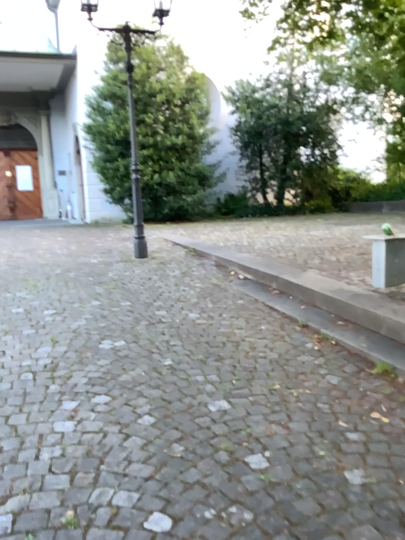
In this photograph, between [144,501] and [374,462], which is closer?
[144,501]

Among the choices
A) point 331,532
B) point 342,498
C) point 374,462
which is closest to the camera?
point 331,532

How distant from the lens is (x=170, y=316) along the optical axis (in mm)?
4264

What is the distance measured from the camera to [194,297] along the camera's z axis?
16.1 feet

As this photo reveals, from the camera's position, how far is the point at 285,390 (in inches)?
111

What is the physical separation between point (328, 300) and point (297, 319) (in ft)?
0.99

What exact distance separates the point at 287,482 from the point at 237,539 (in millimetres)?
385

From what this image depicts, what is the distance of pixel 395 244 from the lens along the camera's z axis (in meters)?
4.17

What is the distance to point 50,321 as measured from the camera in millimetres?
4170

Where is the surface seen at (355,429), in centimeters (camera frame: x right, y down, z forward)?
(72, 75, 238)

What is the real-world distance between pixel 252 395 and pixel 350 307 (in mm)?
1471

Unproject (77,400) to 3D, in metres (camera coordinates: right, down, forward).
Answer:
(-0.67, 0.70, 2.71)

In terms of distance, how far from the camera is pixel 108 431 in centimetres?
238

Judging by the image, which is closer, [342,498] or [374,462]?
[342,498]

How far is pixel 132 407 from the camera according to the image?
2619 mm

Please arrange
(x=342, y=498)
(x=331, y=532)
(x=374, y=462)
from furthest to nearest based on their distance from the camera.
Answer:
(x=374, y=462) → (x=342, y=498) → (x=331, y=532)

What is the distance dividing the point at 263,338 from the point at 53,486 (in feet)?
6.74

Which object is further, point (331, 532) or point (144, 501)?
point (144, 501)

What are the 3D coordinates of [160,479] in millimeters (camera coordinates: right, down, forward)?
(-166, 838, 2013)

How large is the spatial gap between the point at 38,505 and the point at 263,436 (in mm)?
1015

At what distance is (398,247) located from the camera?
4166 millimetres

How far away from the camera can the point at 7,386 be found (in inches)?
115

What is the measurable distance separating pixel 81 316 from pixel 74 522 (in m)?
2.64
